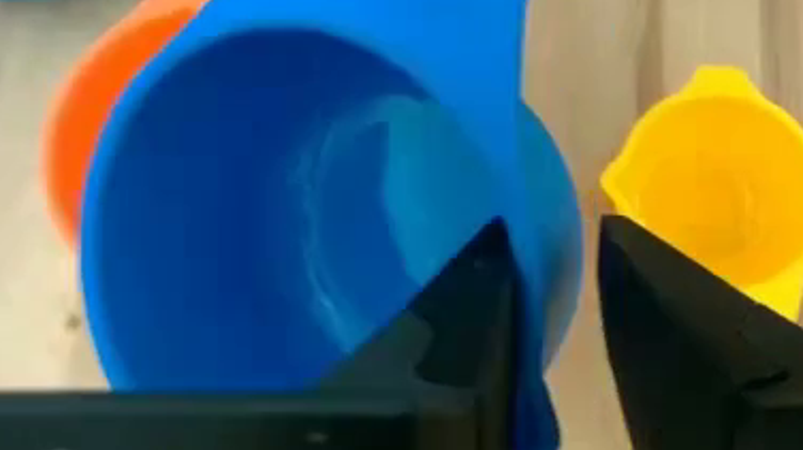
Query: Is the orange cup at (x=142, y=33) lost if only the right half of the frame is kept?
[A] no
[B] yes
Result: B
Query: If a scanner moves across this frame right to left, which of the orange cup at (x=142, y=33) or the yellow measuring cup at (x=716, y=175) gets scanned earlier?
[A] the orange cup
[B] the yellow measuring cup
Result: B
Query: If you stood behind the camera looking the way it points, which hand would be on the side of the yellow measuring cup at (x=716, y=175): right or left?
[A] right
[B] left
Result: A
